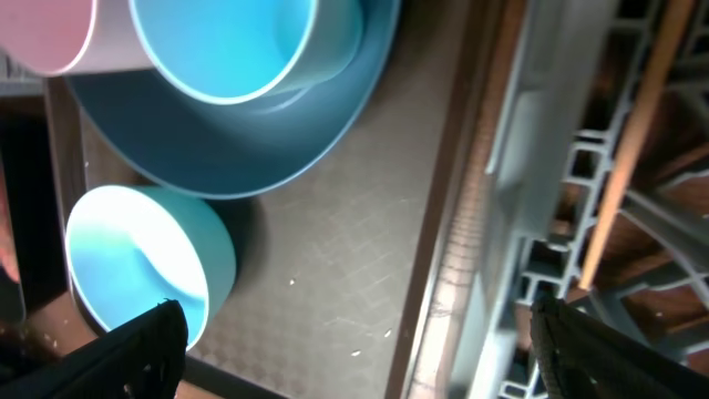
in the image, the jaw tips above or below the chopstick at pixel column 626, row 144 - below
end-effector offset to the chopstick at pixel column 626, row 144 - right by 116 mm, then up by 29 mm, then forward by 76 mm
